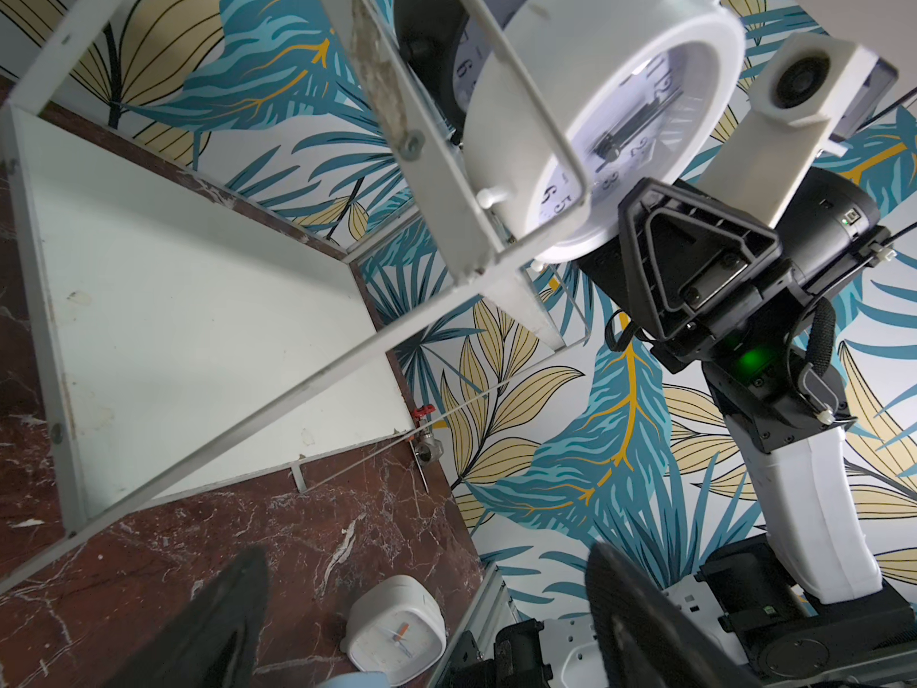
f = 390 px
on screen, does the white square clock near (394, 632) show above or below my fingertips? below
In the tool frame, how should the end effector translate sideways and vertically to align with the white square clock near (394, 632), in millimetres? left: 33 millimetres, then down: 343 millimetres
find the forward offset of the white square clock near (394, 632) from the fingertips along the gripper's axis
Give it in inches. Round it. roughly 7 inches
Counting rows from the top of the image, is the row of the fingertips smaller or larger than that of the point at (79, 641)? smaller
